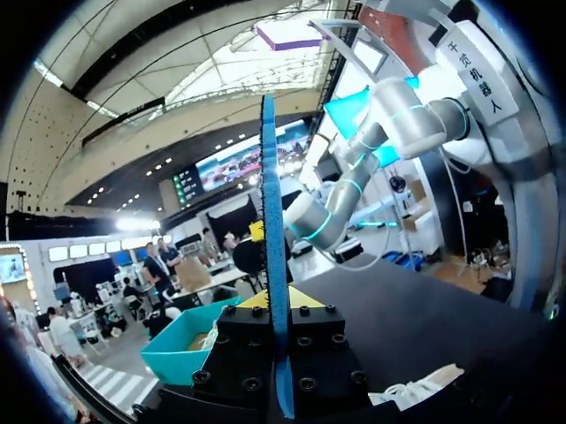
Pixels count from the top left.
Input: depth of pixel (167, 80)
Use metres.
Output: Estimated at 3.491 metres.
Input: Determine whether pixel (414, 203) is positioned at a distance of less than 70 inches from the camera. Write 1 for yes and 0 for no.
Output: 0
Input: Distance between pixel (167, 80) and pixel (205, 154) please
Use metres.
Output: Just about 3.449 metres.
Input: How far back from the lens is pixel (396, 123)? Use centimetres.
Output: It's 29.7 centimetres away.
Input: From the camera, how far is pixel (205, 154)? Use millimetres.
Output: 6639 millimetres from the camera.
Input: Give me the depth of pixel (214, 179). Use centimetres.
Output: The depth is 661.0 centimetres.
